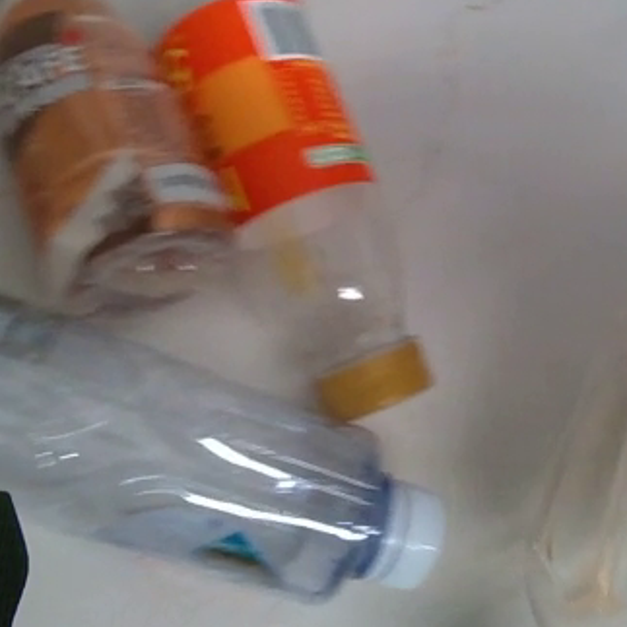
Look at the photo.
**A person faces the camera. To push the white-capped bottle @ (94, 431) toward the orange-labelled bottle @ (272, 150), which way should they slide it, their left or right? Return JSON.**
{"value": "left"}

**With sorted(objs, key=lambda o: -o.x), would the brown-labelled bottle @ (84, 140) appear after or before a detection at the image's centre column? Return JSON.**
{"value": "after"}

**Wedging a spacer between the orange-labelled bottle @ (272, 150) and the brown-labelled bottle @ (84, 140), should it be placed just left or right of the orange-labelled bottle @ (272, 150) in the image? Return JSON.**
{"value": "left"}

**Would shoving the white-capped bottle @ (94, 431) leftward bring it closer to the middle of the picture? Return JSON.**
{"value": "no"}

